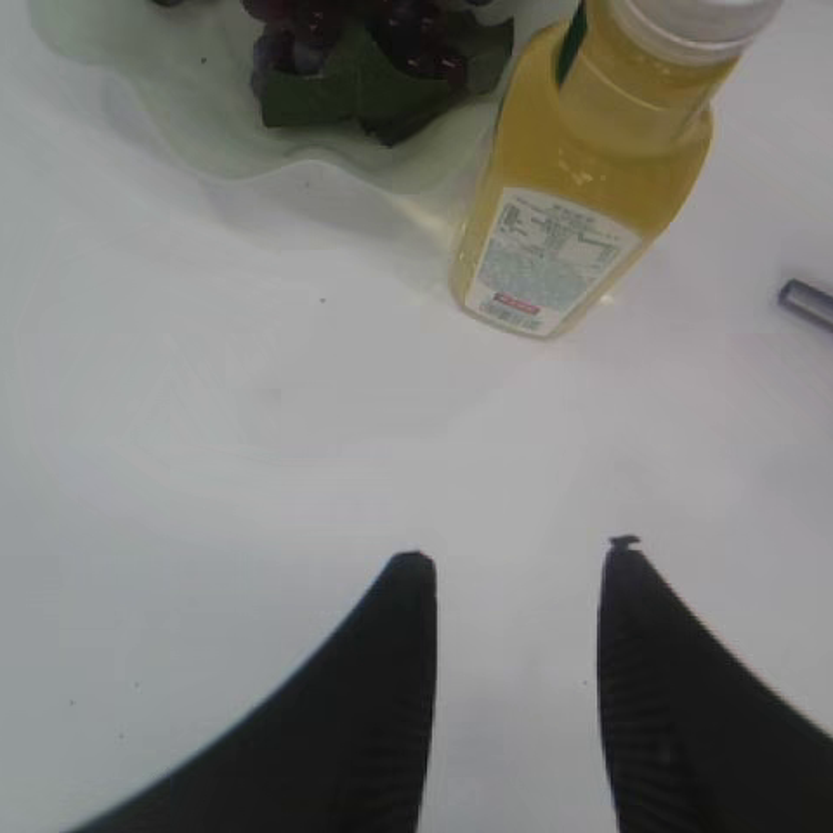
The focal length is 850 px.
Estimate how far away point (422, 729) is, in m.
0.11
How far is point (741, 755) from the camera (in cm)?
7.1
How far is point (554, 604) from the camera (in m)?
0.34
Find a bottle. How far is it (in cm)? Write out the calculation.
Location: (589, 163)
Edge pixels: (503, 99), (691, 189)
Apparent size = √((691 - 503)² + (189 - 99)²) = 208 px
Real size ≈ 5.8 cm
Depth = focal length × real size / apparent size = 850 × 5.8 / 208 = 23.7 cm
